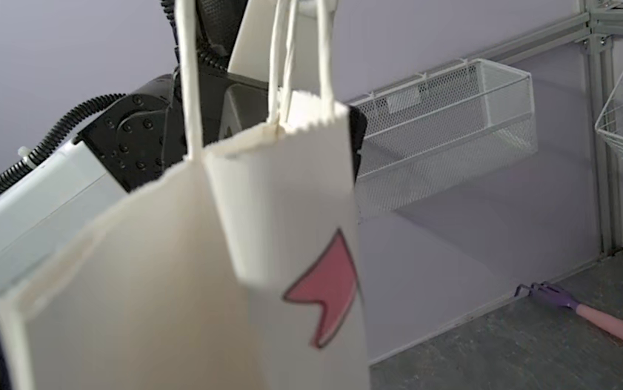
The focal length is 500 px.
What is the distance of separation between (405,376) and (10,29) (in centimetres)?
69.1

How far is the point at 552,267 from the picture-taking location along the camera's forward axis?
2.831 feet

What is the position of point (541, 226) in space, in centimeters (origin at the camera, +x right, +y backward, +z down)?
(41.0, -84.3, 5.3)

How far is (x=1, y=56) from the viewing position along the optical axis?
0.687 m

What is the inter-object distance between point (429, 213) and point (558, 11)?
0.345 metres

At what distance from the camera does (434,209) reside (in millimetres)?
810

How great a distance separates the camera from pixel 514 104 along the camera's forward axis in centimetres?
63.6

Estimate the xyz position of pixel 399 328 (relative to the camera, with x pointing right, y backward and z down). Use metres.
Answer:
(0.158, -0.846, 0.220)

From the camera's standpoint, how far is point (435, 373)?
0.747 m

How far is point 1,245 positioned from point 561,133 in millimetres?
780

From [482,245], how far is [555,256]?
150mm

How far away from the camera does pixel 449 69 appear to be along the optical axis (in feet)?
2.416

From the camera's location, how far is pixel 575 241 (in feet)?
2.814

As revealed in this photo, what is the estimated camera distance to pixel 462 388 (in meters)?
0.699

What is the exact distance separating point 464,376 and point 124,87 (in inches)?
24.19

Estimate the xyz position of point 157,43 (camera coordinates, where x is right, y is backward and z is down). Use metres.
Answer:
(-0.194, -0.705, -0.178)

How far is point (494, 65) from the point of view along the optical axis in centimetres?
68.5

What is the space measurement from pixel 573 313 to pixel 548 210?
0.176 meters
